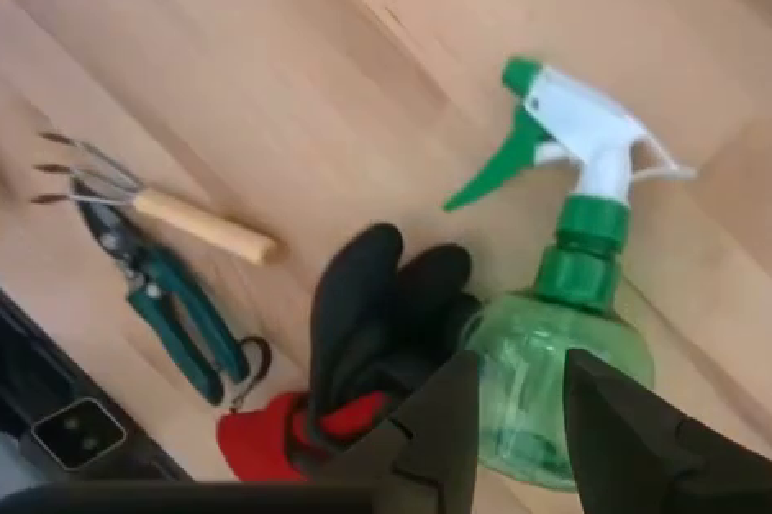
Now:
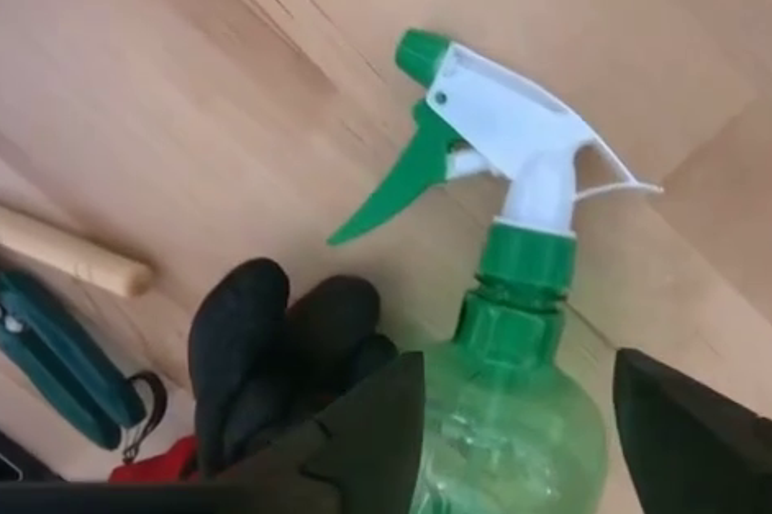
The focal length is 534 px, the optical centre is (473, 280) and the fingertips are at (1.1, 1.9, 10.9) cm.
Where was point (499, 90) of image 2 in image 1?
[577, 100]
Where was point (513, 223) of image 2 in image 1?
[585, 193]
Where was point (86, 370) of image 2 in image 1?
[209, 332]
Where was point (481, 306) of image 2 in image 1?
[557, 253]
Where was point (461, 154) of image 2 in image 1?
[547, 145]
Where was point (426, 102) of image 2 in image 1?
[524, 106]
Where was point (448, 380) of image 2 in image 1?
[531, 306]
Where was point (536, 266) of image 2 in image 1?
[602, 222]
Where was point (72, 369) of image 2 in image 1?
[197, 330]
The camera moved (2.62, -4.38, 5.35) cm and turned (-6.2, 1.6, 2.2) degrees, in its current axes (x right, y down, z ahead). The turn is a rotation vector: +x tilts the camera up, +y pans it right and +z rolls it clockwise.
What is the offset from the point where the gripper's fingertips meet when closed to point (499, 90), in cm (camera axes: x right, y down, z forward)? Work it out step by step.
Same point in image 1: (577, 100)
Lens distortion: small
With the camera's turn undone = (577, 100) rotated by (6.2, -1.6, -2.2) degrees = (557, 30)
Disparity in y = 30 - 90 = -60 px
Pixels from centre = 30 - 280 = -250 px
Depth = (focal length * move down - pixels from centre * move ahead) / disparity = (534 * (-4.38) - (-250) * 5.35) / (-60) = (-2338.92 - (-1337.5)) / (-60) = -1001.42 / (-60) = 16.7 cm
Right of the camera = (x - centre x) * depth / focal length = (499 - 473) * 16.7 / 534 = 0.8 cm
Down from the camera = (y - centre y) * depth / focal length = (90 - 280) * 16.7 / 534 = -5.9 cm
Offset = (right, down, depth) - fingertips = (0.8, -5.9, 16.7) - (1.1, 1.9, 10.9) = (-0.3, -7.8, 5.8) cm
Would the fingertips close on that exact spot? no
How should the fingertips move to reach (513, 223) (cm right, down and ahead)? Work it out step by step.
Same point in image 1: (585, 193)
Lens distortion: small
With the camera's turn undone = (585, 193) rotated by (6.2, -1.6, -2.2) degrees = (567, 129)
Disparity in y = 129 - 223 = -94 px
Pixels from centre = 129 - 280 = -151 px
Depth = (focal length * move down - pixels from centre * move ahead) / disparity = (534 * (-4.38) - (-151) * 5.35) / (-94) = (-2338.92 - (-807.85)) / (-94) = -1531.07 / (-94) = 16.3 cm
Right of the camera = (x - centre x) * depth / focal length = (513 - 473) * 16.3 / 534 = 1.2 cm
Down from the camera = (y - centre y) * depth / focal length = (223 - 280) * 16.3 / 534 = -1.7 cm
Offset = (right, down, depth) - fingertips = (1.2, -1.7, 16.3) - (1.1, 1.9, 10.9) = (0.1, -3.6, 5.4) cm
Would the fingertips close on that exact spot? no
